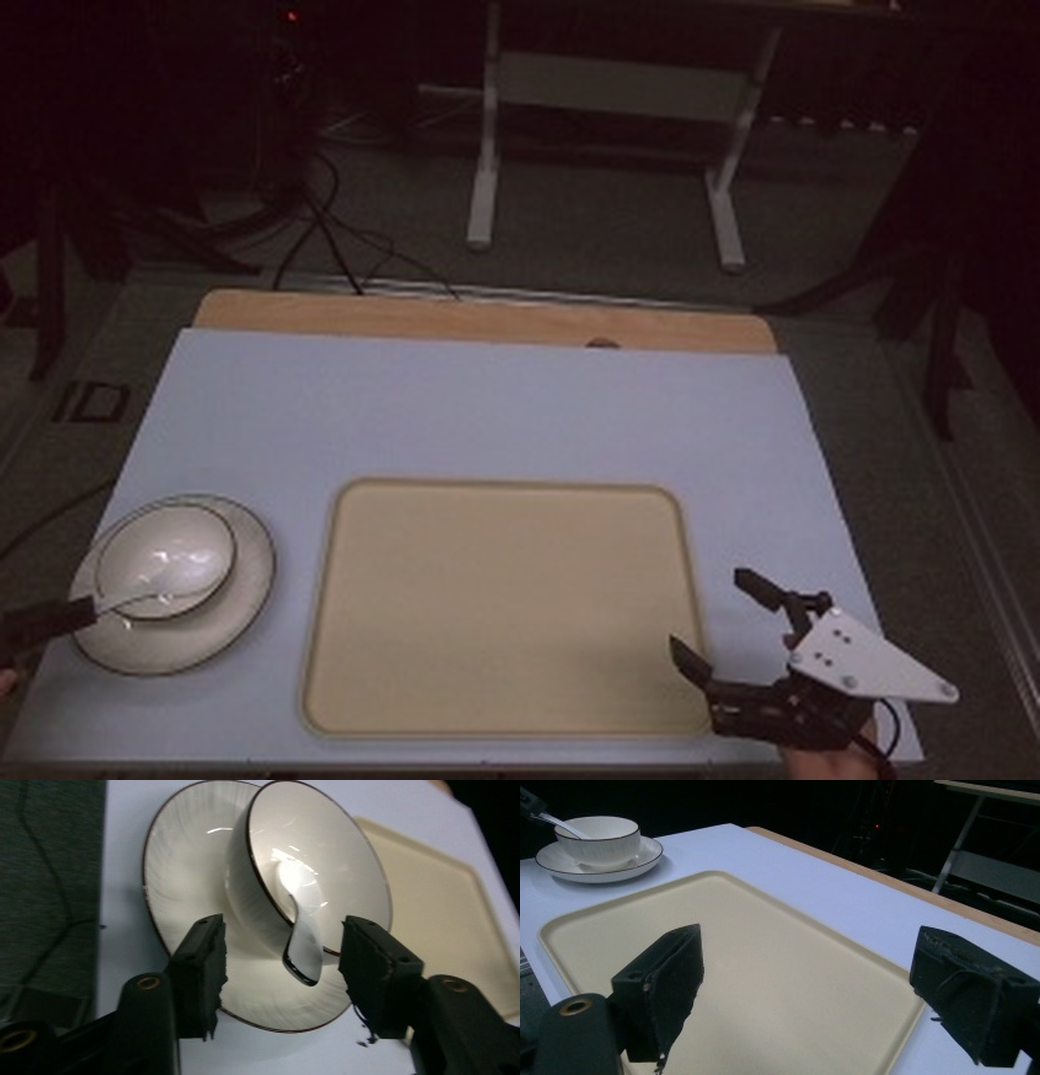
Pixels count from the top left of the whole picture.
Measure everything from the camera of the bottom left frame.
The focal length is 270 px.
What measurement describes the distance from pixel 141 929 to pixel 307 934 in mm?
99

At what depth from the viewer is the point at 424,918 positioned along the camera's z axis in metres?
0.353

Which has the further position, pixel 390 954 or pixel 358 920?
pixel 358 920

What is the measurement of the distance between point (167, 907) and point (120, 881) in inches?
1.34

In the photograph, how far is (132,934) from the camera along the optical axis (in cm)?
15.1

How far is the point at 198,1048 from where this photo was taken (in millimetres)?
146

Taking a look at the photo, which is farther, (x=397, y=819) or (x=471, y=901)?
(x=471, y=901)

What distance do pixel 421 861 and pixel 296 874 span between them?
0.319 metres

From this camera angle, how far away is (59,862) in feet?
2.220

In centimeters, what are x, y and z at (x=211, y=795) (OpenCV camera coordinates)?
(-3.4, -9.1, 18.4)

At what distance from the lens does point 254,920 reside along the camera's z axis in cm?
13.4

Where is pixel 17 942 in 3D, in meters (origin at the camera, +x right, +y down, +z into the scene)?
(-0.532, 0.033, 0.582)

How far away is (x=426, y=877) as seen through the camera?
39.8cm

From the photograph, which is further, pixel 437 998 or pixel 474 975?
pixel 474 975

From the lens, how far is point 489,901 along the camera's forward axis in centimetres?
49.4

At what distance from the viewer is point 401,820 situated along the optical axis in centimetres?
42.4

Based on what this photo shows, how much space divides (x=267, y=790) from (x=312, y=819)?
4.5 cm
